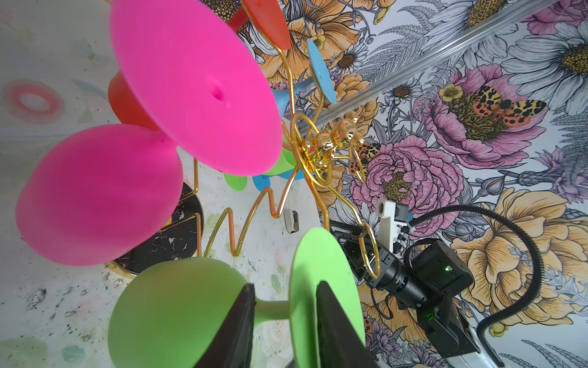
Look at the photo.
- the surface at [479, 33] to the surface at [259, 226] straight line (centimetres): 89.3
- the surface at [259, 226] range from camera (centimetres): 53.2
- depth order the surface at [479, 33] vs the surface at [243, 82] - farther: surface at [479, 33]
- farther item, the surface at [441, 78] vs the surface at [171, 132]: surface at [441, 78]
